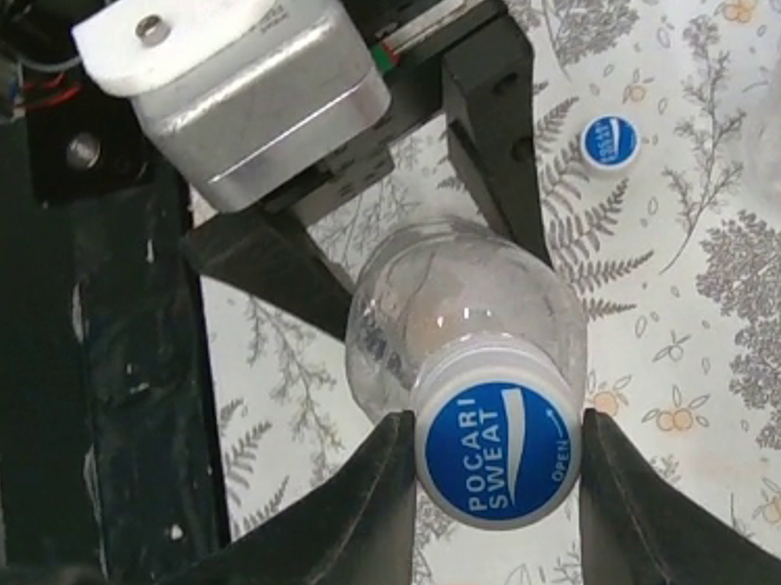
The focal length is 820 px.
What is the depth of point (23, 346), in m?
0.44
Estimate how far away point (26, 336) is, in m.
0.44
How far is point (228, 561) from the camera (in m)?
0.08
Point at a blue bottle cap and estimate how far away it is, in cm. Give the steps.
Location: (607, 138)
Edge pixels: (610, 115), (610, 173)
Span in pixels = 173 − 115 = 58 px
Real span ≈ 2.9 cm
Depth = focal length × real span ÷ span in pixels = 820 × 2.9 ÷ 58 = 41.0 cm
